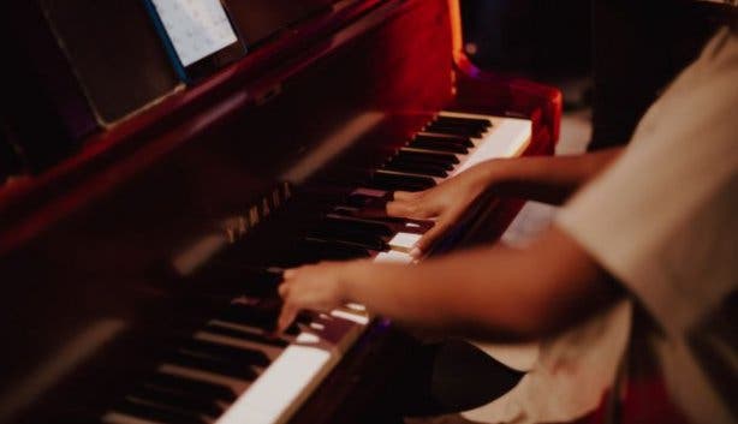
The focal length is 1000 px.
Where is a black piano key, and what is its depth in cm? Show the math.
Location: (177, 401)
Edges: (131, 392), (221, 411)
Apparent size = √((221 − 131)² + (411 − 392)²) = 92 px
Physical size ≈ 8.5 cm
Depth = focal length × physical size / apparent size = 1000 × 8.5 / 92 = 92.4 cm
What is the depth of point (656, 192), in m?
0.724
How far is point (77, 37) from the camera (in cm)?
93.5
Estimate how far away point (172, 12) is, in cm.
101.9
